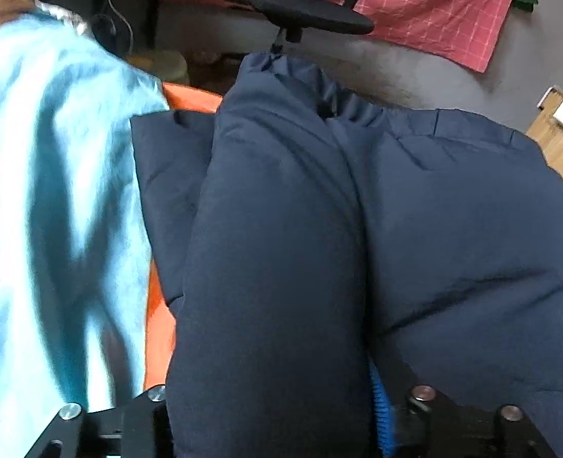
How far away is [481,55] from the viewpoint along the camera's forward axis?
1.395m

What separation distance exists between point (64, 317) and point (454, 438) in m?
0.192

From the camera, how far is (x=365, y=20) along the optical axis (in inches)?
38.93

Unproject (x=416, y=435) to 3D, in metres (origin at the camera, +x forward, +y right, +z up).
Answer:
(0.058, 0.033, -0.049)

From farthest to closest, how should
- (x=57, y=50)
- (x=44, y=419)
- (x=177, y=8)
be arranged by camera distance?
(x=177, y=8) → (x=57, y=50) → (x=44, y=419)

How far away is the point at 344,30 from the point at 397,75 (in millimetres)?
837

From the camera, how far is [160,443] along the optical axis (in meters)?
0.058

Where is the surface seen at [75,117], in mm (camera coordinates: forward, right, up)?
(197, -162, 91)

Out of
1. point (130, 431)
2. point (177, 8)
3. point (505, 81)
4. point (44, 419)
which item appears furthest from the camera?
point (505, 81)

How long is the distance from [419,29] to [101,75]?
5.767 ft

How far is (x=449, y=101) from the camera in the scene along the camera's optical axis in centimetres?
171.8

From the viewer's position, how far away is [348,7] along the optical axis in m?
1.107

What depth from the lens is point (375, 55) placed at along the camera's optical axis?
60.01 inches

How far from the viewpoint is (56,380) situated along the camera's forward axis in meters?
0.126

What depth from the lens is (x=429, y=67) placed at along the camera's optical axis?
1.557 meters

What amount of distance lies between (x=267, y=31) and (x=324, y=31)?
0.299 m

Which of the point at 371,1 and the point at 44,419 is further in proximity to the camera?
the point at 371,1

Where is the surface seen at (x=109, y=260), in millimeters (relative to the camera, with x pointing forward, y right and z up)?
(180, -111, -19)

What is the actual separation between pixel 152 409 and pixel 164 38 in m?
1.771

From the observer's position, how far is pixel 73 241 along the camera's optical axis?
0.543 ft

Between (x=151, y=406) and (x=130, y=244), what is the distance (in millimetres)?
143

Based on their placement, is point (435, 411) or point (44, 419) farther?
point (44, 419)

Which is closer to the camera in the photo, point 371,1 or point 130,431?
point 130,431
